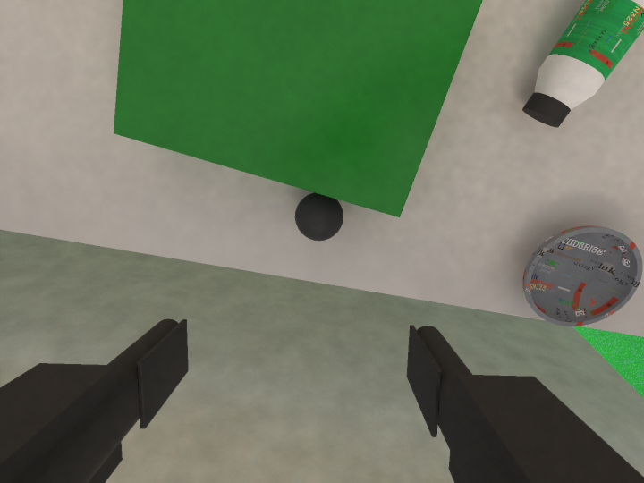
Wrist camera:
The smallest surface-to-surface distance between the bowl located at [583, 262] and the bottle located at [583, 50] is 8.9 centimeters.
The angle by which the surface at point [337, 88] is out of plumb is 90°.
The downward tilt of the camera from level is 69°.
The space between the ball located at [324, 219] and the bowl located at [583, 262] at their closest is 16.9 centimeters.
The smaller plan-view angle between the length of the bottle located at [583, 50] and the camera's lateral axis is 62°.
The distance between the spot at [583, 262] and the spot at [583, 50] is 18.8 centimeters.
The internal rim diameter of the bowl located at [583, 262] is 8.9 centimeters.
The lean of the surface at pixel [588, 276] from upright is 90°.
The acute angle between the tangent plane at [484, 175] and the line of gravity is 90°.
